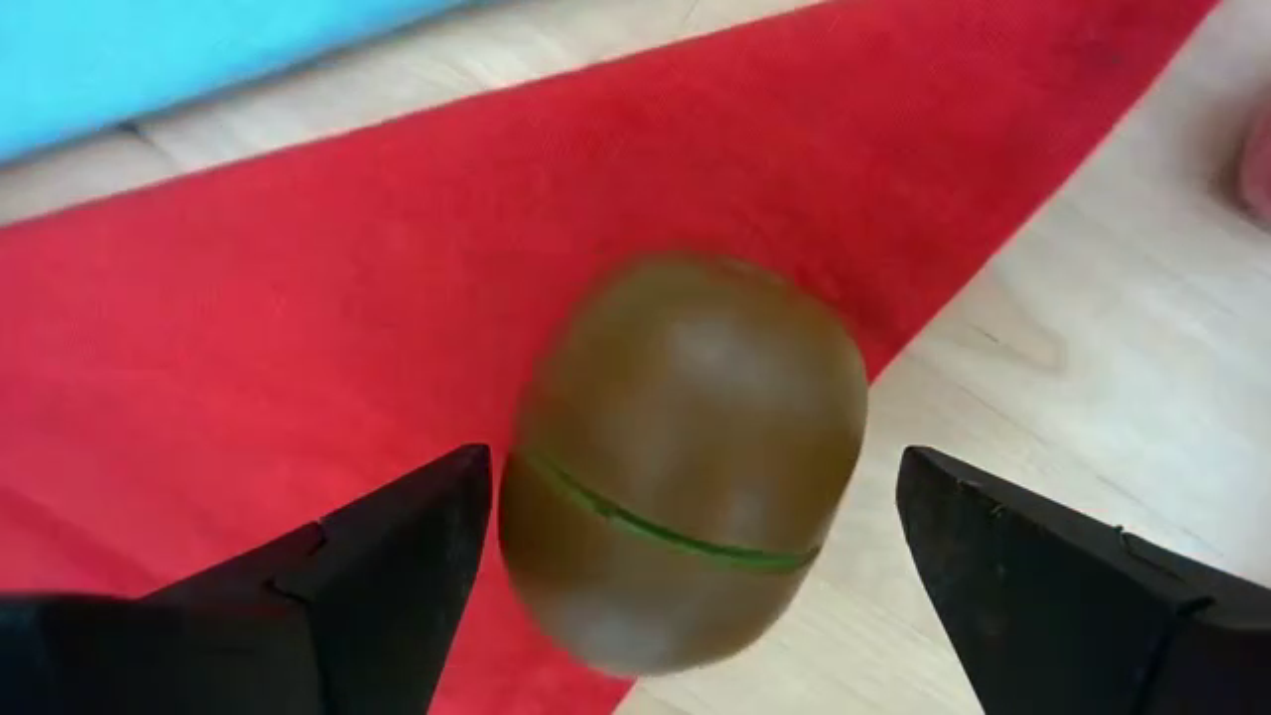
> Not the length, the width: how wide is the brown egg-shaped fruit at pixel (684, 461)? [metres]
About 0.048 metres.
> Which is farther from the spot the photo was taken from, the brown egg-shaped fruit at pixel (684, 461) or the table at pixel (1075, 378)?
Probably the table.
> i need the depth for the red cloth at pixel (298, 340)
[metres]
The camera is 0.125 metres from the red cloth at pixel (298, 340).
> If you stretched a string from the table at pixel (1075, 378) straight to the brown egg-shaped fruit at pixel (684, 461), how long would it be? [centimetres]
Looks like 7.5 centimetres.
